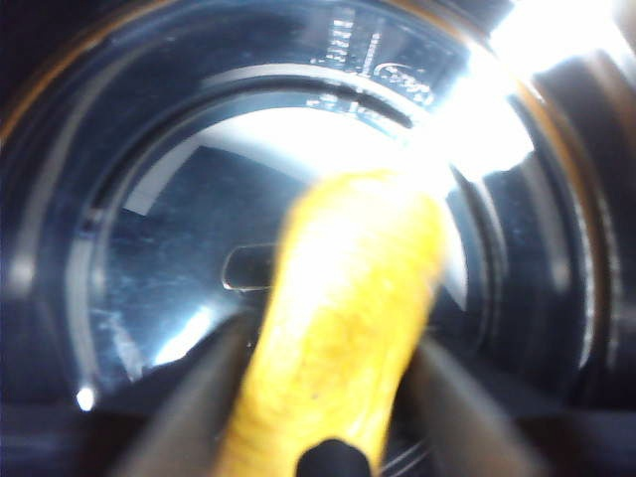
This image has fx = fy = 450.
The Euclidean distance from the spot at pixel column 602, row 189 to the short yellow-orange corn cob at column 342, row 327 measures 7.9 centimeters.
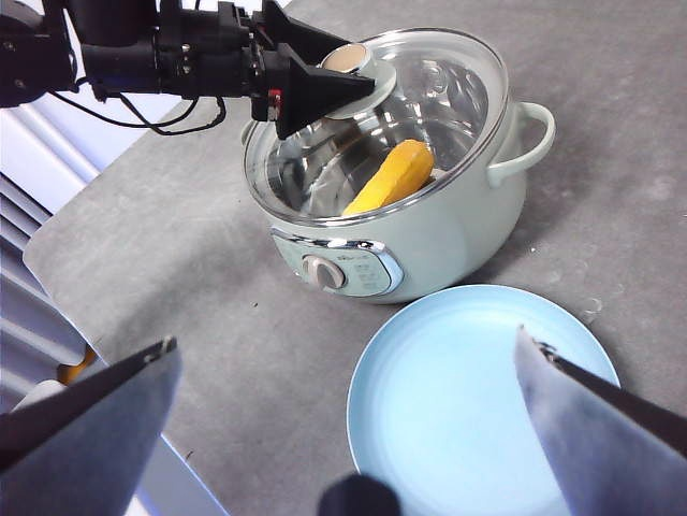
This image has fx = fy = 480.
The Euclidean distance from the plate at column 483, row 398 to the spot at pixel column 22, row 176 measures 140.5 centimeters.
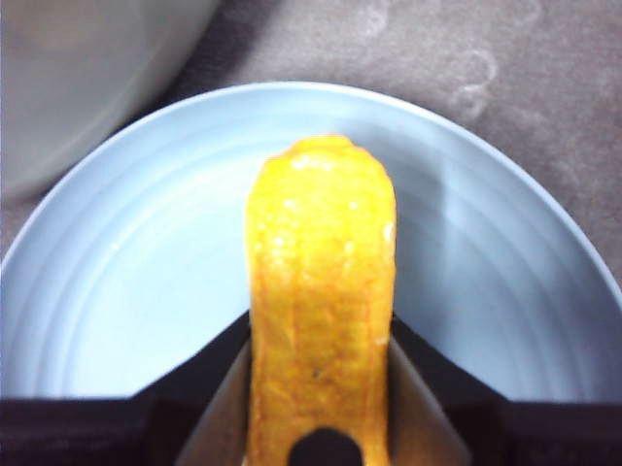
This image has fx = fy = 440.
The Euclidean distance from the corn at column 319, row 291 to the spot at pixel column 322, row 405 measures 2.5 centimeters.
